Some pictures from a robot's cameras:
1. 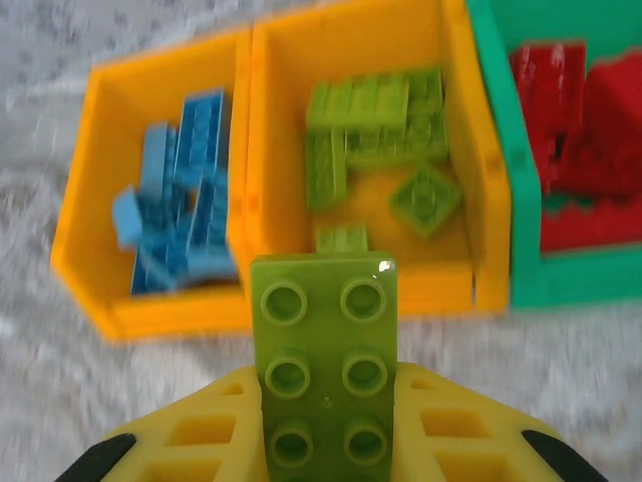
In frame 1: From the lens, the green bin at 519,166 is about 16 cm away.
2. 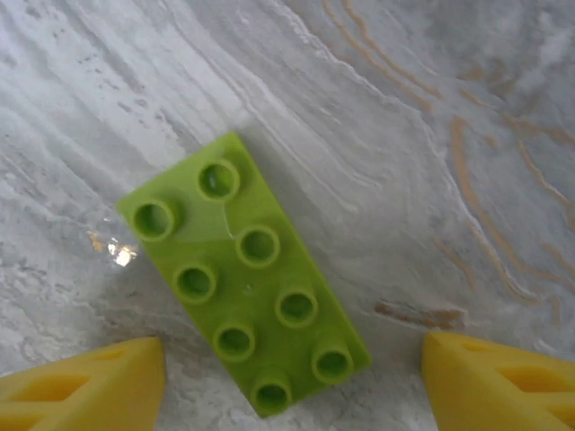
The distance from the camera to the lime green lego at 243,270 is 8 cm.
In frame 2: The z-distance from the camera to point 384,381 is 9 cm.
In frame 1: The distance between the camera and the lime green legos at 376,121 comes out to 25 cm.
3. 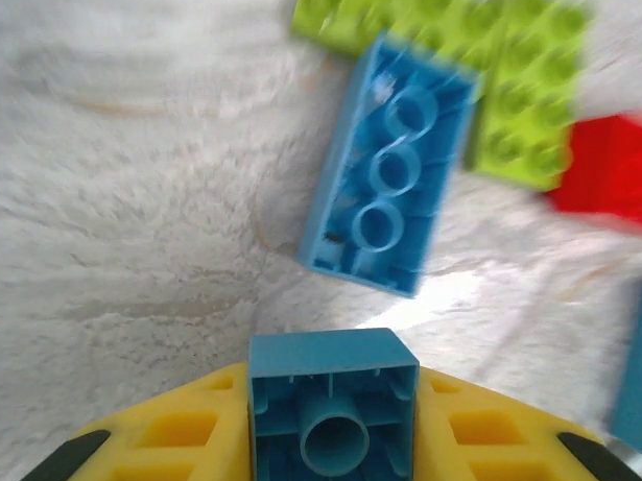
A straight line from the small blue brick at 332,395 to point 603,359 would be 14 cm long.
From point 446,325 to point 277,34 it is 11 cm.
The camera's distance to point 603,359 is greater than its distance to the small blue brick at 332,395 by 8 cm.
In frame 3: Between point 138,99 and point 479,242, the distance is 12 cm.
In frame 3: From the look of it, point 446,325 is 14 cm from the camera.
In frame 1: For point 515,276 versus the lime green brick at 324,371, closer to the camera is the lime green brick at 324,371.
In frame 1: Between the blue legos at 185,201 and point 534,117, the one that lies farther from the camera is the blue legos at 185,201.
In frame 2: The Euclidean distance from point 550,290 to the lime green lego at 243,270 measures 8 cm.
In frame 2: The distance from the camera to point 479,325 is 9 cm.
